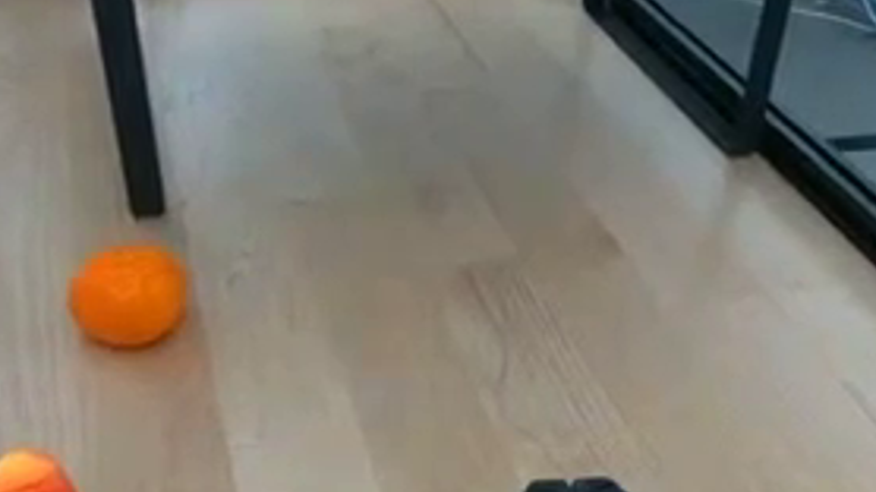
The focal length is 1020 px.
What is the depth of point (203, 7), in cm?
64.6
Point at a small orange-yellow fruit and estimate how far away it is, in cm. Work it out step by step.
Position in the image: (130, 288)
Endpoints: (70, 294), (184, 294)
Apparent size = 184 - 70 = 114 px
Actual size: about 4.1 cm
Distance = focal length * actual size / apparent size = 1020 * 4.1 / 114 = 36.7 cm
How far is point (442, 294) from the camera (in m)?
0.429
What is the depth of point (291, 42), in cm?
61.3
